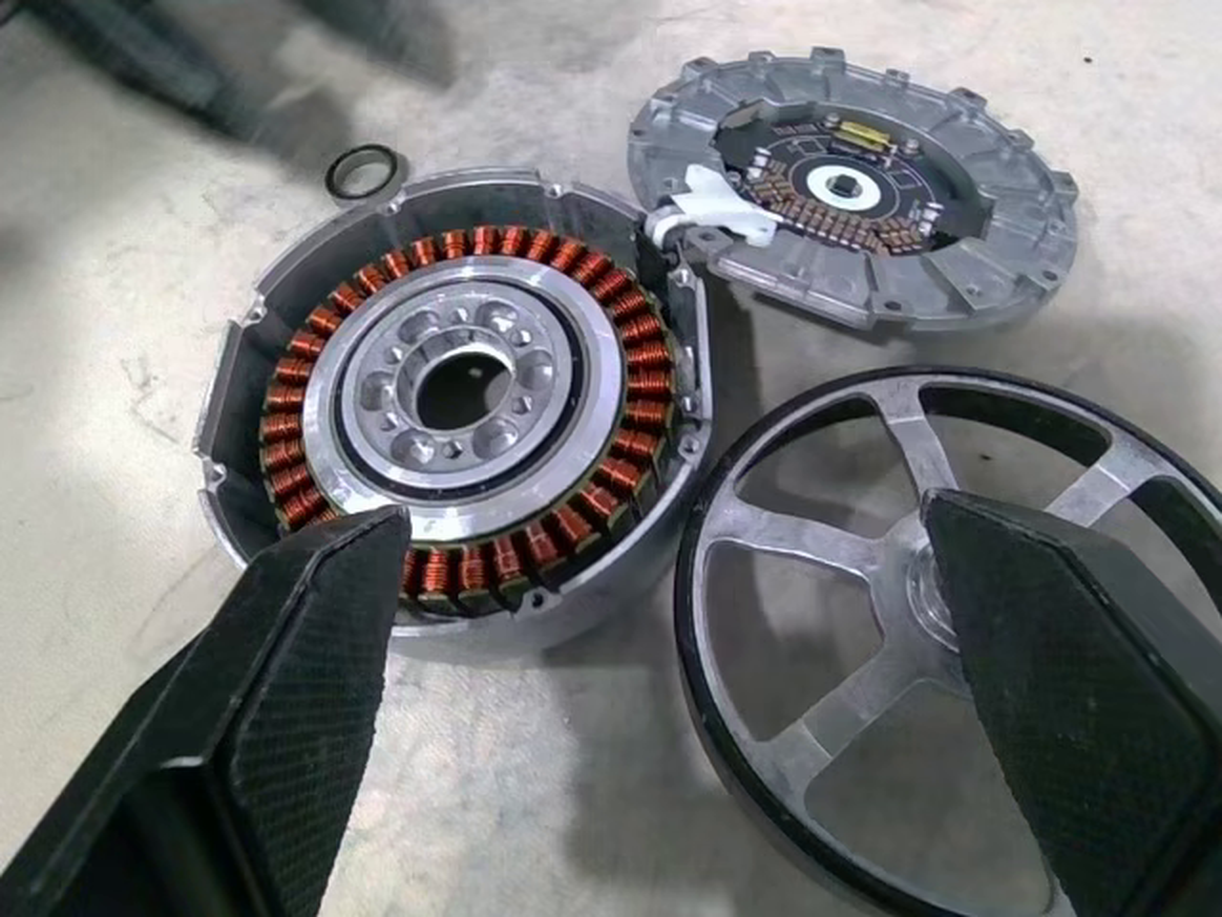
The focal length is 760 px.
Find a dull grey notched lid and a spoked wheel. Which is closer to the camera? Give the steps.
Dull grey notched lid: pixel (923, 214), depth ≈ 15.1 cm
Spoked wheel: pixel (774, 772), depth ≈ 10.6 cm
Comparison: 10.6 < 15.1
Closer to the camera: spoked wheel
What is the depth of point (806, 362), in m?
0.149
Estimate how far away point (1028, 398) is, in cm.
12.6
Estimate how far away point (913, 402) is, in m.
0.129
